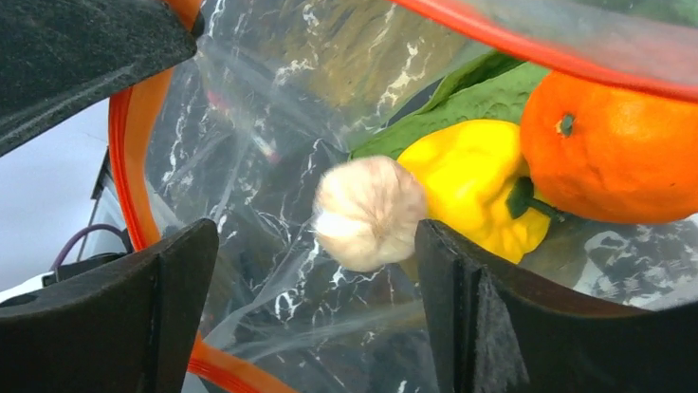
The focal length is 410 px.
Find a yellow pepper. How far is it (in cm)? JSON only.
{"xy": [467, 163], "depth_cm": 19.2}
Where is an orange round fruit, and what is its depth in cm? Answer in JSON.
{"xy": [632, 152], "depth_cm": 12.6}
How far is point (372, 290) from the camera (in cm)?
33.7
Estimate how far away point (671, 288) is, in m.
0.22
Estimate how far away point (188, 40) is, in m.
0.09
